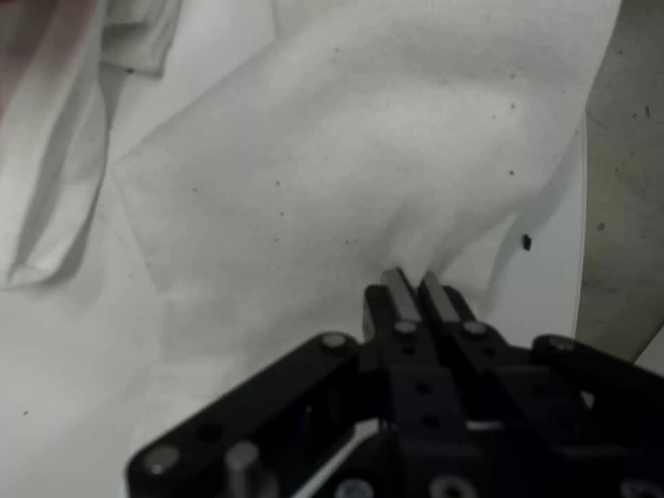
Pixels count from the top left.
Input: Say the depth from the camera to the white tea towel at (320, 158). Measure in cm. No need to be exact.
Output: Approx. 17 centimetres
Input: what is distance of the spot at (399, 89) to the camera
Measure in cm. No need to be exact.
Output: Approx. 16 centimetres
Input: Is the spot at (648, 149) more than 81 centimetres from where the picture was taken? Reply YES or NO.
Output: YES
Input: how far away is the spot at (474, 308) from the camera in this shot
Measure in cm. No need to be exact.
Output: Approx. 19 centimetres
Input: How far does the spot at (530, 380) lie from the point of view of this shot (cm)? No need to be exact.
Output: Approx. 10 centimetres
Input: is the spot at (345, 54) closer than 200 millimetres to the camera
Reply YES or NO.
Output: YES
